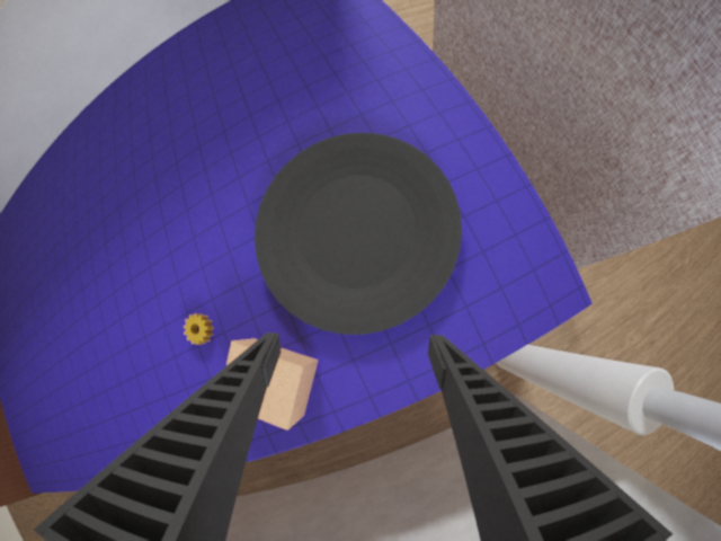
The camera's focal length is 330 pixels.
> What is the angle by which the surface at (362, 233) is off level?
0 deg
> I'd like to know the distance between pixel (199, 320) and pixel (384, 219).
26.0 cm
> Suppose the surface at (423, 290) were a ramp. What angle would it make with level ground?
21 deg
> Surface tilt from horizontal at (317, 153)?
21 deg
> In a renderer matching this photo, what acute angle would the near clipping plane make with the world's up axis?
78 deg
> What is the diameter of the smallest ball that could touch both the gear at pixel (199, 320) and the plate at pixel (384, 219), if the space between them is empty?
9.9 cm
